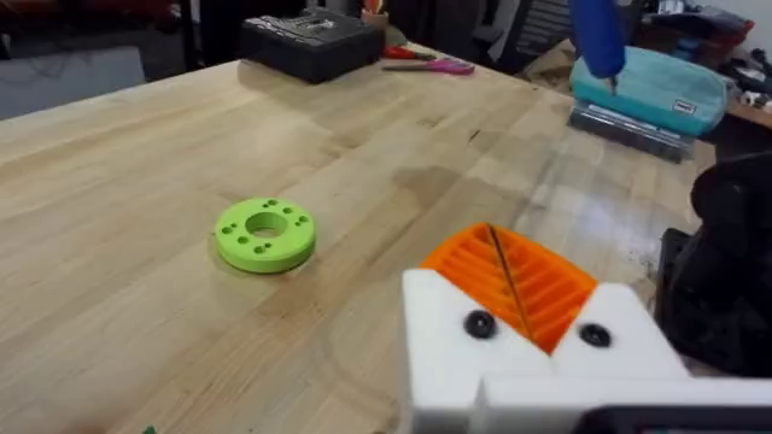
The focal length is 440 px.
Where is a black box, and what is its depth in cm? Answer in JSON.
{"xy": [315, 46], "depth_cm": 69.3}
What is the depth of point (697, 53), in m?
1.407
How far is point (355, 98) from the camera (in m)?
0.708
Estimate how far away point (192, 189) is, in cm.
45.4
